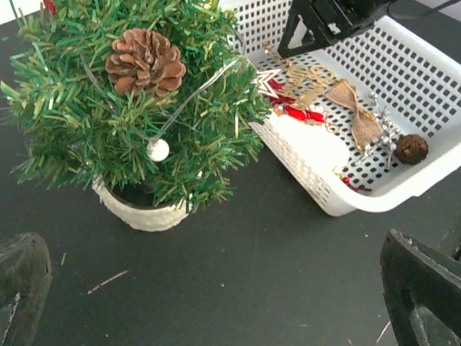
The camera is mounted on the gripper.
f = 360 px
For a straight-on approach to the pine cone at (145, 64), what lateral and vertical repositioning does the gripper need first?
Left by 4.0 cm / up by 2.0 cm.
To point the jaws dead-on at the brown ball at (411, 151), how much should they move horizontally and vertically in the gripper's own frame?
Right by 23.3 cm / down by 13.7 cm.
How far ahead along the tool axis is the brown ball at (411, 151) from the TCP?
~30.7 cm.
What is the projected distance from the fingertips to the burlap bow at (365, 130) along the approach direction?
~35.8 cm.
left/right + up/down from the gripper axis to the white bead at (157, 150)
Left by 4.1 cm / down by 4.3 cm.
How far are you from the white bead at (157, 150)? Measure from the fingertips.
~14.7 cm.
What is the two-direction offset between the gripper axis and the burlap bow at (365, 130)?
Right by 19.4 cm / down by 13.3 cm.
